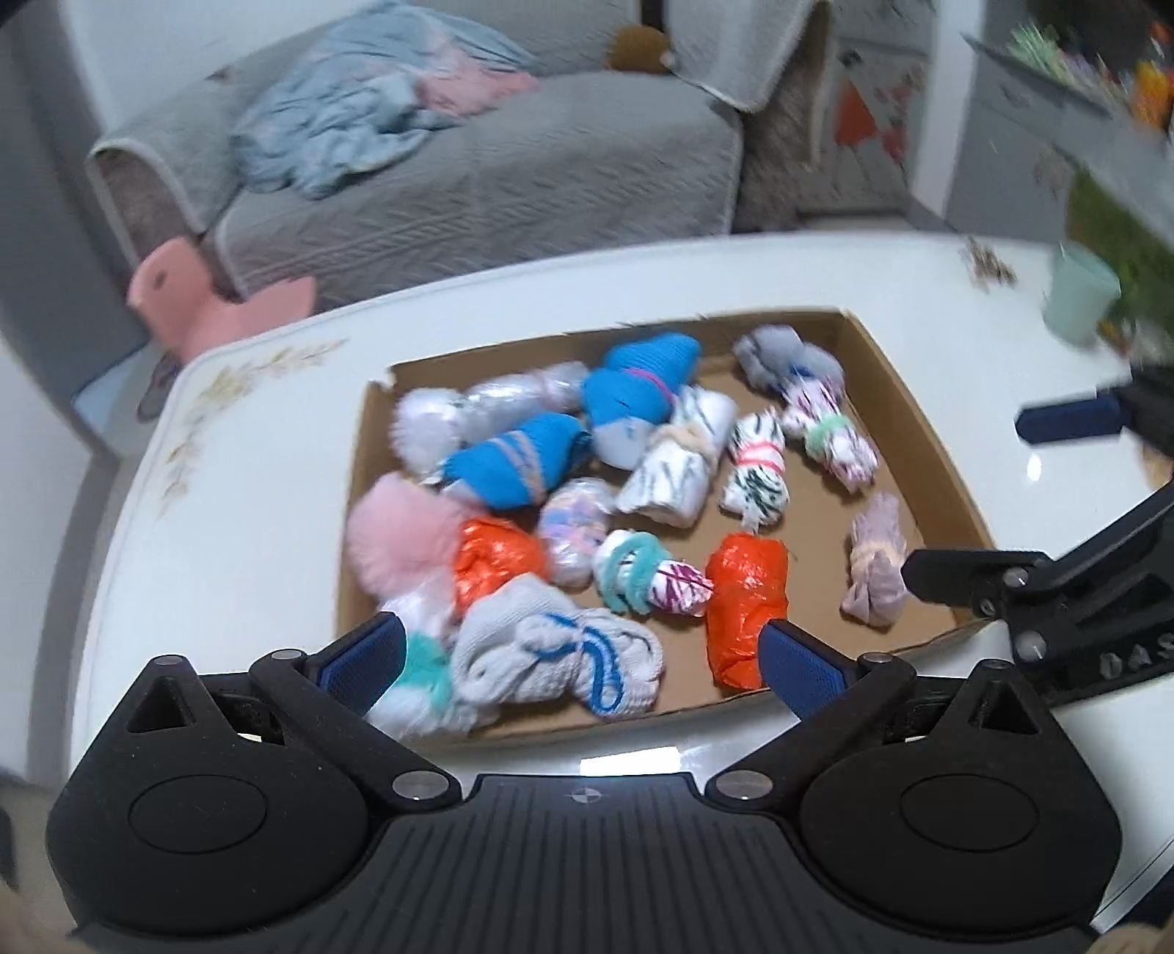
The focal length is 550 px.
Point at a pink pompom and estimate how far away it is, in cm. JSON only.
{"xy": [401, 531], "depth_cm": 24.7}
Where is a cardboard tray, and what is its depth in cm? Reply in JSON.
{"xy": [939, 514], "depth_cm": 25.6}
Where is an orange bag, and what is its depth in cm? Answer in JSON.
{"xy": [748, 568], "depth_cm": 24.6}
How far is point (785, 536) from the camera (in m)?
0.284
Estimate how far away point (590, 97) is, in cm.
100.5
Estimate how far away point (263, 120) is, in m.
0.894
